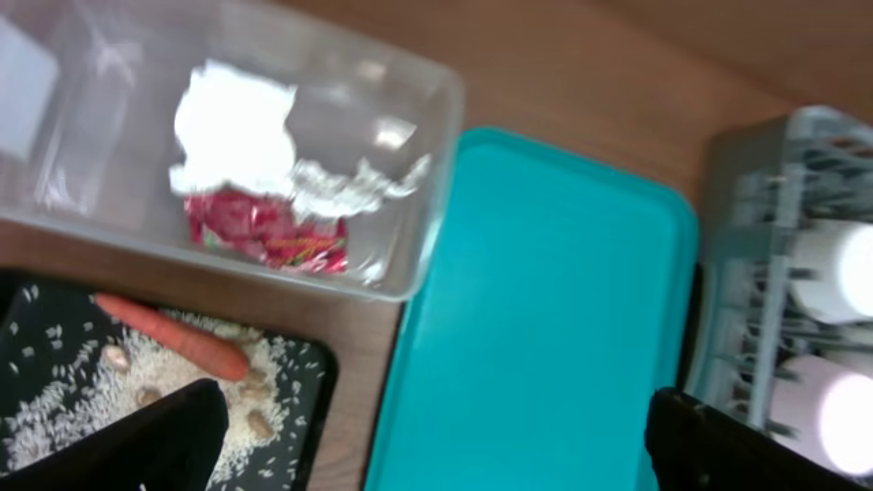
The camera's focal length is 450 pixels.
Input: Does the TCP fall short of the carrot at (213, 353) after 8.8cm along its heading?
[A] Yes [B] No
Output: [A] Yes
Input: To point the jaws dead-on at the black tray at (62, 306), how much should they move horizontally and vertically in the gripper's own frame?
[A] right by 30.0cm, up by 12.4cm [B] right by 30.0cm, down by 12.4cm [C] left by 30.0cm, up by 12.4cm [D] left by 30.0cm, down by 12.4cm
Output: [D] left by 30.0cm, down by 12.4cm
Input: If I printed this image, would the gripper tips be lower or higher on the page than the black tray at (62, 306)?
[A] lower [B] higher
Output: [A] lower
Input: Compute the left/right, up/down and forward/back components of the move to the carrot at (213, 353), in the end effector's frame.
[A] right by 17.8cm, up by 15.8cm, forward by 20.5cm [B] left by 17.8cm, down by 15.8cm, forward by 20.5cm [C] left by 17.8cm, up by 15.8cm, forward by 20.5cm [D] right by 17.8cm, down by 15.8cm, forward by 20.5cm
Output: [B] left by 17.8cm, down by 15.8cm, forward by 20.5cm
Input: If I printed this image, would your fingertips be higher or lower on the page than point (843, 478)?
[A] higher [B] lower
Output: [A] higher
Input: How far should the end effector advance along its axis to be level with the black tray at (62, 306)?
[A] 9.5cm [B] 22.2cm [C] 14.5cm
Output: [B] 22.2cm
